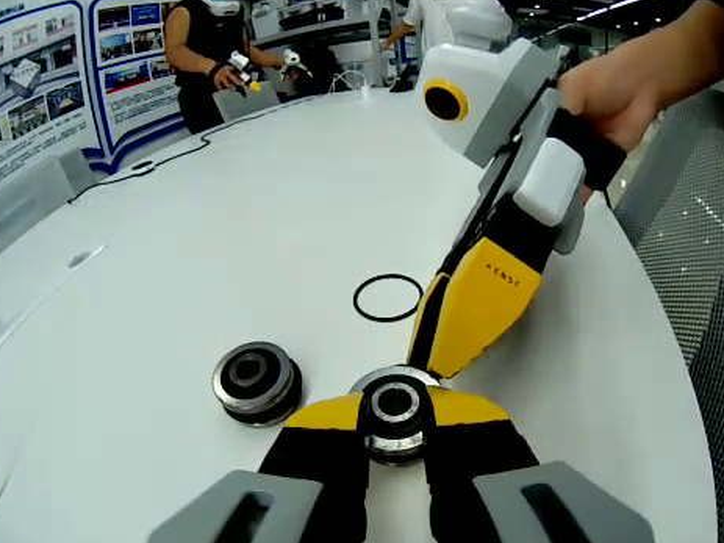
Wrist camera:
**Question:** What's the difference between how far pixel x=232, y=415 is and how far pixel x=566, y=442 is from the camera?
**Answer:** 0.028 m

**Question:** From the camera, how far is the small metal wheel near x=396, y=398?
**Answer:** 0.128 m

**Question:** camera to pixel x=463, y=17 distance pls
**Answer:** 0.133 m

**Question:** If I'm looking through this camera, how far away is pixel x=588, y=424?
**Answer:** 0.111 m

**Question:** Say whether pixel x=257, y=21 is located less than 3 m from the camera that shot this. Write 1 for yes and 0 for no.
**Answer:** 1

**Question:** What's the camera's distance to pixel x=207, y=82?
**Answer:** 1.126 m

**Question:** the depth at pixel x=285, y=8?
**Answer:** 1.841 m

